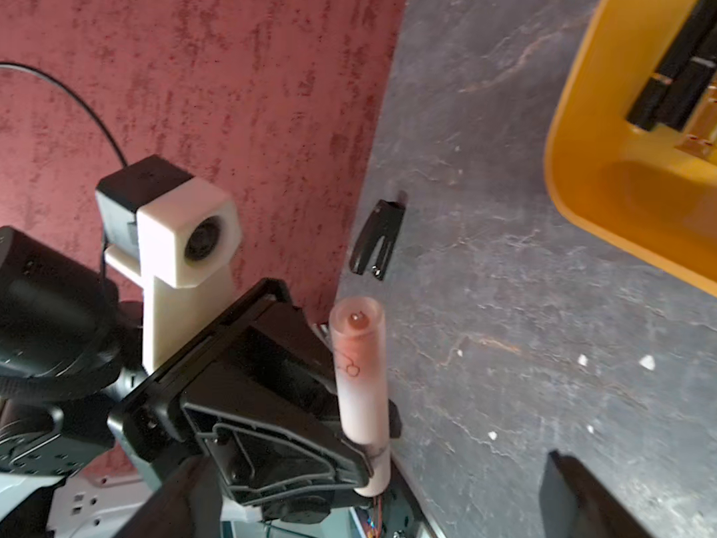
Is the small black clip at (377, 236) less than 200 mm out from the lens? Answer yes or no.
No.
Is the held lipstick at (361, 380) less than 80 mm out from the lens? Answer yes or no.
No.
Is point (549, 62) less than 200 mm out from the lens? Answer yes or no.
No.
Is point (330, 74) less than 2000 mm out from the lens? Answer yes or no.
Yes.
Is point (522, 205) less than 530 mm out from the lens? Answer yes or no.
Yes.
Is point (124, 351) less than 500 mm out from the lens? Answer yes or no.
Yes.
